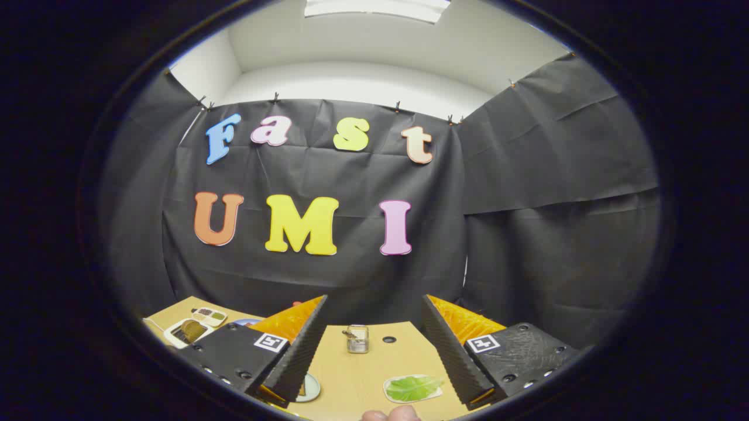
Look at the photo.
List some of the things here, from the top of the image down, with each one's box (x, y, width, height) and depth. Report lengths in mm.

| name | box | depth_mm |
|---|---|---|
| yellow-green letter S | [334, 117, 36, 34] | 948 |
| yellow letter M | [265, 195, 74, 61] | 859 |
| pink letter I | [379, 201, 33, 55] | 924 |
| clear glass container | [347, 325, 22, 28] | 491 |

